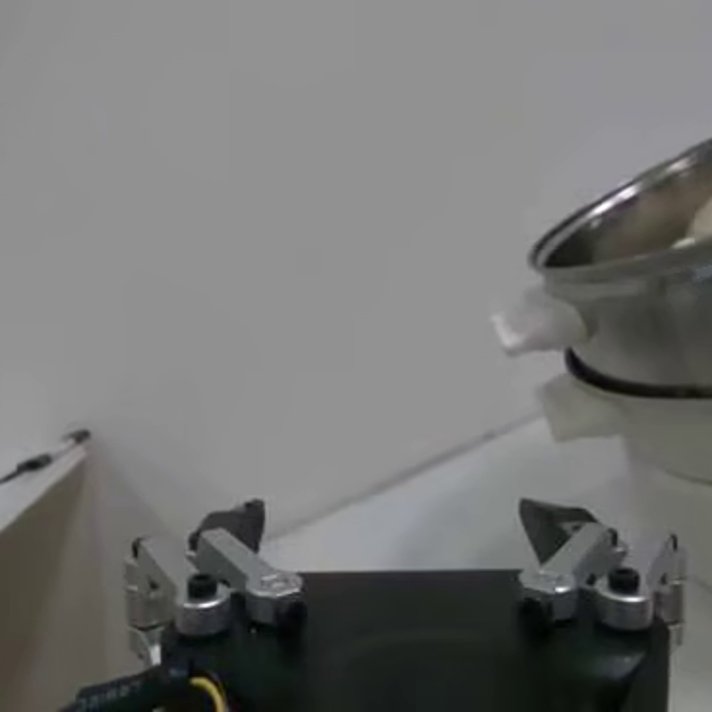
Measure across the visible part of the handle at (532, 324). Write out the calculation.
Physical span ~ 4.5 cm
Endpoints: (500, 339), (573, 307)
Span in the image = sqrt((573 - 500)**2 + (339 - 307)**2) = 80 px
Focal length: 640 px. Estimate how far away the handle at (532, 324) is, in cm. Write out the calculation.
Depth = focal length * physical span / span in the image = 640 * 4.5 / 80 = 36.0 cm
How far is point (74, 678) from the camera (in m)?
0.814
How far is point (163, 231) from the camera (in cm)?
68.6
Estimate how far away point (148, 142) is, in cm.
66.5
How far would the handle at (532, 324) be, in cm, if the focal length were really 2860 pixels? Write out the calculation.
Depth = focal length * physical span / span in the image = 2860 * 4.5 / 80 = 160.9 cm
